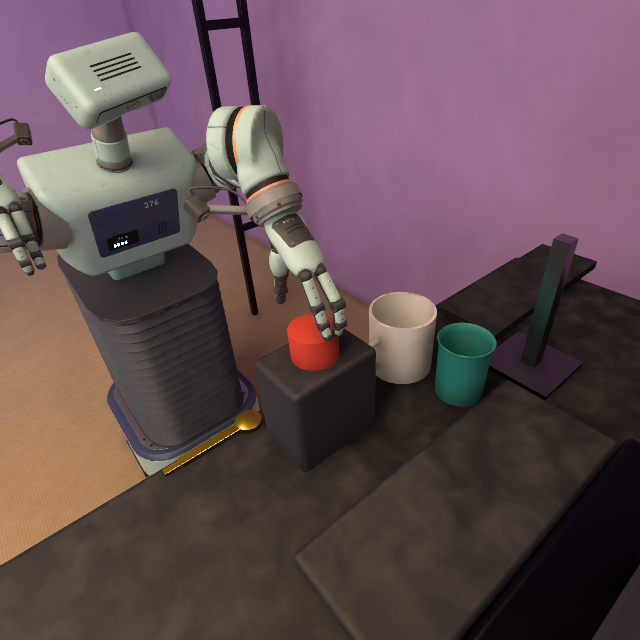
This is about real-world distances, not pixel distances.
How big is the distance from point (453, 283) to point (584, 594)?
138.9 centimetres

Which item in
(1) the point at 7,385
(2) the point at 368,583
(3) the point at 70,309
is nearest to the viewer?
(2) the point at 368,583

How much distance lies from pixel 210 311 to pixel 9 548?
0.970 meters

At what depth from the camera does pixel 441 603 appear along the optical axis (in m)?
0.414

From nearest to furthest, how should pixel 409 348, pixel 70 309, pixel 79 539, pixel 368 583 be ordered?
pixel 368 583 < pixel 79 539 < pixel 409 348 < pixel 70 309

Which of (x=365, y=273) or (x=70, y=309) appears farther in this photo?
(x=70, y=309)

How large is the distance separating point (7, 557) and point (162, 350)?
83.9 cm

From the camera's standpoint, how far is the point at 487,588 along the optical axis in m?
0.422

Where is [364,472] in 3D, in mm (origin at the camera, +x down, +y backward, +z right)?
(195, -558, 57)

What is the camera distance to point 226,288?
96.08 inches

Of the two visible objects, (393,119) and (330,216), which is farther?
(330,216)

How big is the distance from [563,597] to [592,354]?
41.8cm

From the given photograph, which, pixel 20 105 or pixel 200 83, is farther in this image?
pixel 20 105

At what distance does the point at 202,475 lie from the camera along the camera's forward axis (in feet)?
1.871

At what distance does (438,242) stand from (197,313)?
1011mm

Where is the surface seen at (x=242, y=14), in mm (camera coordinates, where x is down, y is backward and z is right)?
(-1090, -1561, -277)

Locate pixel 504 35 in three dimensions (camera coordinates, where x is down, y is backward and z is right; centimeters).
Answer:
(-78.1, -120.0, 50.6)

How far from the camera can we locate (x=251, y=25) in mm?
2041

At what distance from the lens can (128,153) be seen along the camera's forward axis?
0.880 m

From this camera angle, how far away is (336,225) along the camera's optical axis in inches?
85.00

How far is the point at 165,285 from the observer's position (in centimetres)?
107.9

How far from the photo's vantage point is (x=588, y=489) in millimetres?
501

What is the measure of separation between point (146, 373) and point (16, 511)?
78.6 centimetres
